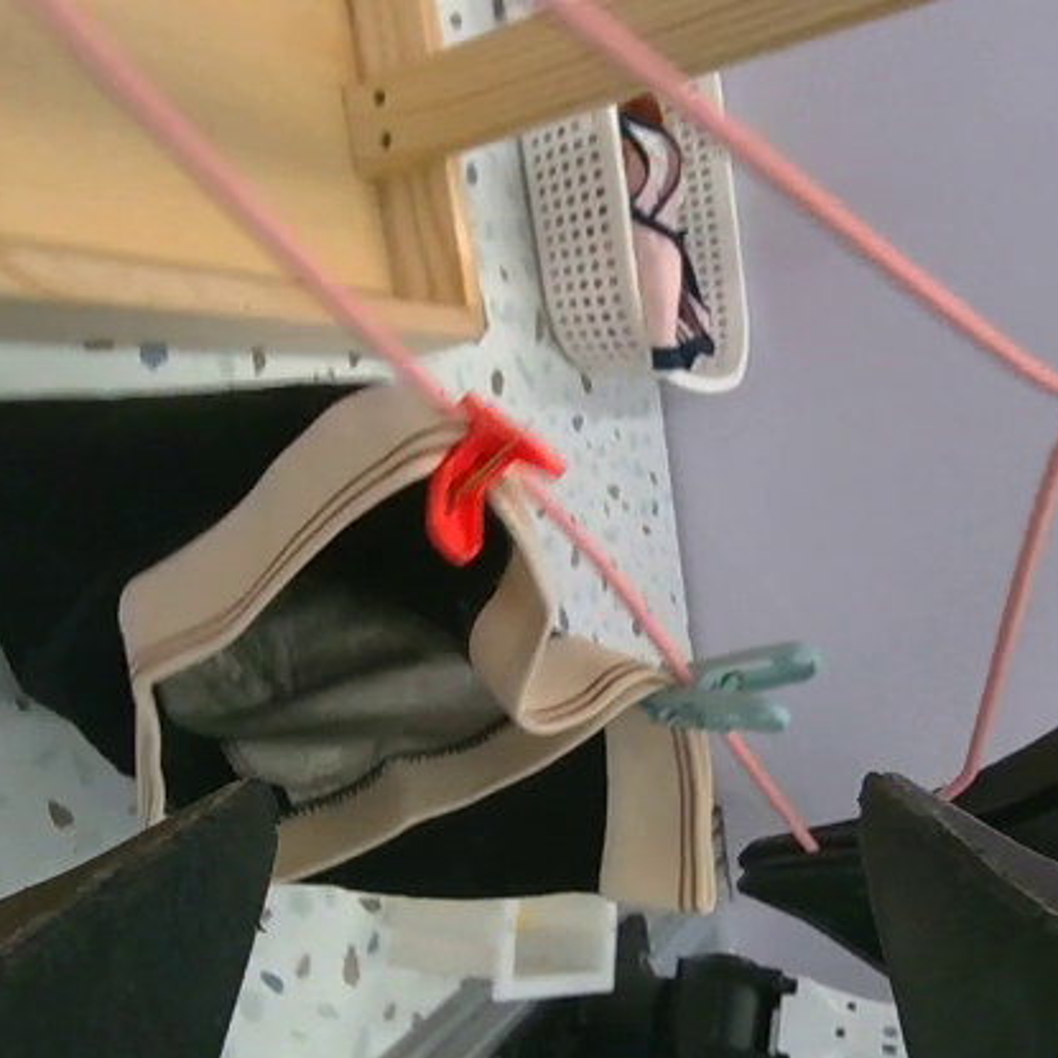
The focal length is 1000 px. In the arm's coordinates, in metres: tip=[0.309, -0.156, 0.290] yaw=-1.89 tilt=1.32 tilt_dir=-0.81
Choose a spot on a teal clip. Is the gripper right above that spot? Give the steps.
Teal clip: at (722, 699)
Spot straight below the gripper: left of the image
Offset right in the image ≈ 0.116 m
Offset up in the image ≈ 0.025 m
Image right, in the arm's axes = (cos(yaw), sin(yaw)) = (cos(-1.89), sin(-1.89)) = (-0.314, -0.949)
Image up, in the arm's axes = (-sin(yaw), cos(yaw)) = (0.949, -0.314)
Move = offset right · image right + offset up · image up = 0.116 · (-0.314, -0.949) + 0.025 · (0.949, -0.314) = (-0.013, -0.118) m
Target = tip + move = (0.309, -0.156) + (-0.013, -0.118) = (0.296, -0.274) m
Length of the move = √((-0.013)² + (-0.118)²) = 0.119 m
Lined up (within 0.02 m)? 0.119 ≥ 0.02, so no
